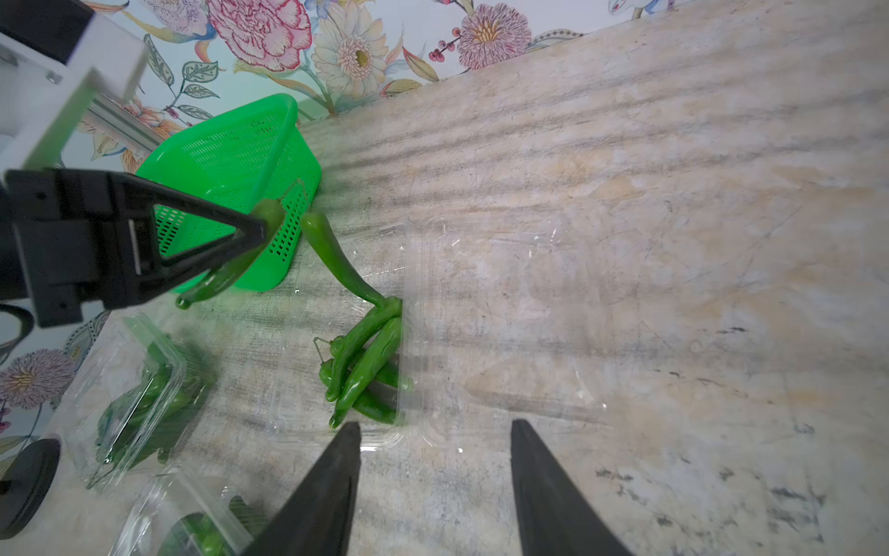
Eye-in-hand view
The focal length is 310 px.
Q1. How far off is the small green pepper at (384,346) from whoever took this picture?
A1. I'd estimate 27.0 cm.

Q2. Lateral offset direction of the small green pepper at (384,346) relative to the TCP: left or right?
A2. That's left.

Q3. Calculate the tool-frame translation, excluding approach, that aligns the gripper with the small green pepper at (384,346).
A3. It's 4.5 cm to the left and 9.0 cm down in the gripper's frame.

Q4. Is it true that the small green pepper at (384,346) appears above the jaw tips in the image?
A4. Yes.

